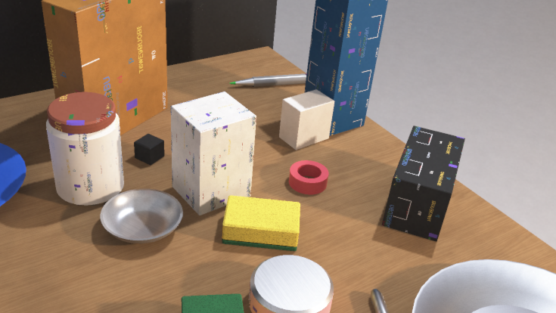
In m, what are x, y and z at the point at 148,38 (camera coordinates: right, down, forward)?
(-0.182, -0.165, 0.850)

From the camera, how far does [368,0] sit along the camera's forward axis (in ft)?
2.692

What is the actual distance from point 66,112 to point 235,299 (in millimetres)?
295

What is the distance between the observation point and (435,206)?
0.712 m

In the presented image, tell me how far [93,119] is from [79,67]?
0.381ft

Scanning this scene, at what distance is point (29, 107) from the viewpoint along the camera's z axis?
36.07 inches

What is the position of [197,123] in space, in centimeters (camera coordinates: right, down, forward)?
(-9.2, -3.7, 68.6)

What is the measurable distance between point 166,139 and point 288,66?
0.328 metres

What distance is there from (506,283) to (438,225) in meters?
0.098

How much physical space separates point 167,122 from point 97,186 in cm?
22.0

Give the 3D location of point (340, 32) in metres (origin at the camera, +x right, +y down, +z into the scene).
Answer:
(0.084, -0.169, 0.831)

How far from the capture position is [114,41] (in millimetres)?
793

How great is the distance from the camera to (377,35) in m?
0.864

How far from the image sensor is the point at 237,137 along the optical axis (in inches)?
27.97

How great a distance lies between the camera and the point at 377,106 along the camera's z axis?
290.4 cm

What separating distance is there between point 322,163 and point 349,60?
0.149 m

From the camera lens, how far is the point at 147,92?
891 millimetres

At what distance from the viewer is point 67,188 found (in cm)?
71.7
